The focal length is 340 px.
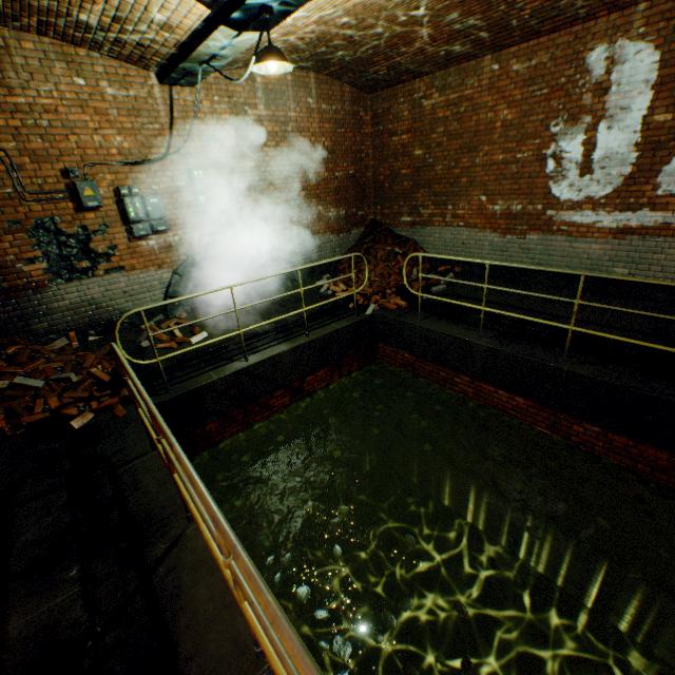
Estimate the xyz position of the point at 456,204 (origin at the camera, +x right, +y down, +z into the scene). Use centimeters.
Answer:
(264, -297, 752)

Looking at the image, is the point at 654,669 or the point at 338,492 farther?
the point at 338,492

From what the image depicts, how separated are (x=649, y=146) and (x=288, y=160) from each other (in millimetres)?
6281

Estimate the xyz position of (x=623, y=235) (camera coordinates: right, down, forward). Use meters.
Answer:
(4.69, -1.67, 5.52)

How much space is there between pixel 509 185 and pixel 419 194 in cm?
215

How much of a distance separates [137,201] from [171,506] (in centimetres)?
499

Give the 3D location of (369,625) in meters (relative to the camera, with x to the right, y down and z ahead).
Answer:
(0.61, 5.47, 6.40)

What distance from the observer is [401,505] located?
816 cm

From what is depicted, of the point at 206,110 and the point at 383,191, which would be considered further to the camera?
the point at 383,191

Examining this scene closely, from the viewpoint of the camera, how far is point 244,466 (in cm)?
612

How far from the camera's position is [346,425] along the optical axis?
771 cm

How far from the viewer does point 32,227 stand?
5.10m

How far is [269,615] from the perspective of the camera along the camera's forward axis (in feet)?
3.71

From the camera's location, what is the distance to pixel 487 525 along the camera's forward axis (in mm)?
6902

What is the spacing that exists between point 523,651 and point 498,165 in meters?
8.71

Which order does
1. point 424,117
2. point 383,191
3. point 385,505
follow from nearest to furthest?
point 424,117, point 385,505, point 383,191

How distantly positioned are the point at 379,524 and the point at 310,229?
23.8 ft

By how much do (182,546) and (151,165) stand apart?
19.5 ft

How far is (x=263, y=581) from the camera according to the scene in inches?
48.0

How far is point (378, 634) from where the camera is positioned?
3.11m

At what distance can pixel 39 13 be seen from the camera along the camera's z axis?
13.4 ft

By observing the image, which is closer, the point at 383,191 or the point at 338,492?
the point at 338,492

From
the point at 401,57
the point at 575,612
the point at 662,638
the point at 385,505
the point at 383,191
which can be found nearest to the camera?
the point at 662,638
